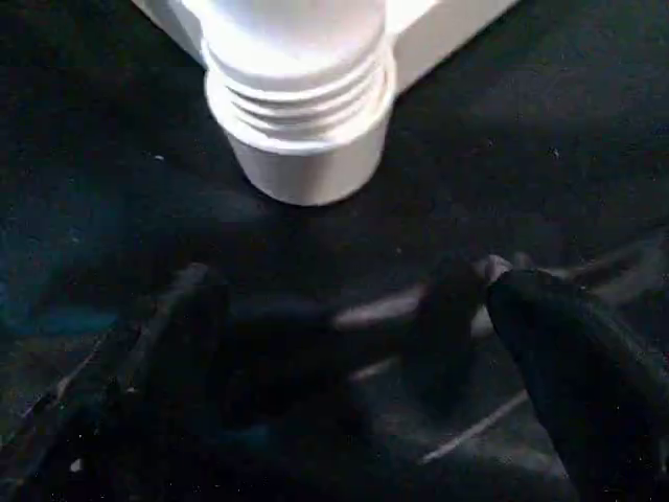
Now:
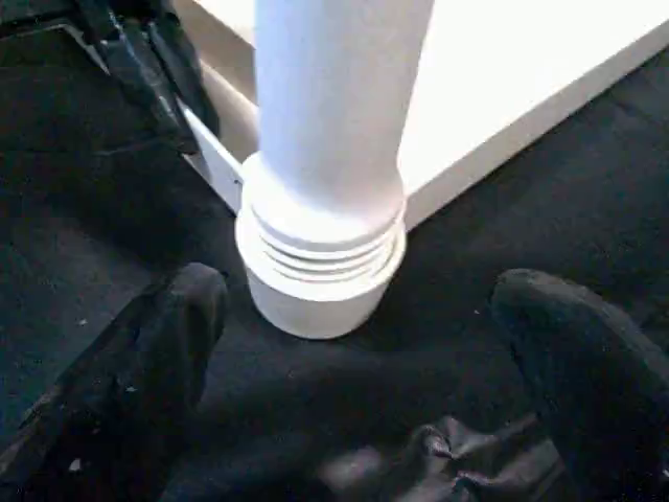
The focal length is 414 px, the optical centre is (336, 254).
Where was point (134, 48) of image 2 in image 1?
out of view
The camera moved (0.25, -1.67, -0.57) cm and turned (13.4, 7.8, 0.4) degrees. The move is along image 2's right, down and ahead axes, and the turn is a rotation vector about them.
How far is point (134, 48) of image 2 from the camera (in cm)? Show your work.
Same point in image 1: out of view, so can't triangulate
Depth by eye: about 18.6 cm
